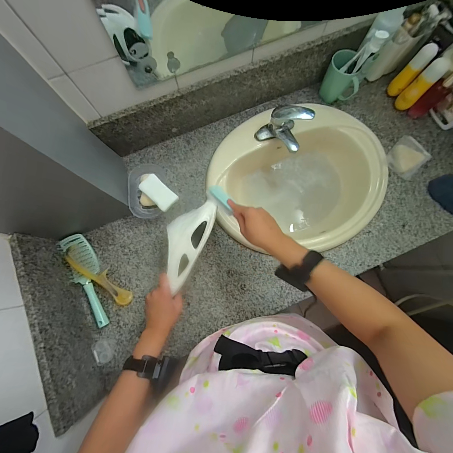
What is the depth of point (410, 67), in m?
0.625
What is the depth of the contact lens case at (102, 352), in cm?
56.6
